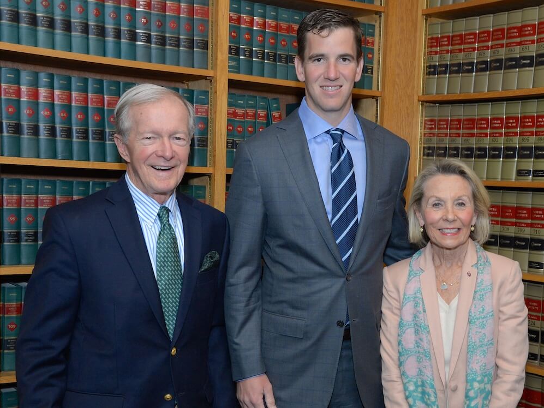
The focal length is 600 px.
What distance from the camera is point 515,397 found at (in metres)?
1.89

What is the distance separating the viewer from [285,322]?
1.95 meters

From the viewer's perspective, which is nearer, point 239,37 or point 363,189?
point 363,189

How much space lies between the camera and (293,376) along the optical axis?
1946 millimetres

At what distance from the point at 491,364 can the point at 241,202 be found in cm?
95

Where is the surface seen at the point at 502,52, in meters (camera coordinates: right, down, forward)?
(1.11, -0.73, 2.86)

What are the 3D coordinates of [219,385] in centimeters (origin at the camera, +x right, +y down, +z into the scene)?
(-17, 58, 189)

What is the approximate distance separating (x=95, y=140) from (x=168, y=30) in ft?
1.97

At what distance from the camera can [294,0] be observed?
2.96 m

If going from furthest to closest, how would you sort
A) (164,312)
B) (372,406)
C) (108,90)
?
(108,90), (372,406), (164,312)

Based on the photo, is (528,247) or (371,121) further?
(528,247)

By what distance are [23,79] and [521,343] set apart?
2.10 metres

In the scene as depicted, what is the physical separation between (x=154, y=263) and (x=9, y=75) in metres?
1.22

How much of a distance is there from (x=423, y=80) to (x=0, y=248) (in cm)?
222

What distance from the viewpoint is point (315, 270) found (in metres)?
1.92

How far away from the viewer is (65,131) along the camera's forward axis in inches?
99.0

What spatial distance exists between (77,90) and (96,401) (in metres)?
1.44

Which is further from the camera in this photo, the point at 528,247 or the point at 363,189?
the point at 528,247

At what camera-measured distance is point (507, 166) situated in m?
2.87

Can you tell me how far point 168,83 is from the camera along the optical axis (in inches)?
116

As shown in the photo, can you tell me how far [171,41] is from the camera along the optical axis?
2699 mm

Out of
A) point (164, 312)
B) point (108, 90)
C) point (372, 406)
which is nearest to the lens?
point (164, 312)

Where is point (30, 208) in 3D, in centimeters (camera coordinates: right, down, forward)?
(-101, 2, 249)
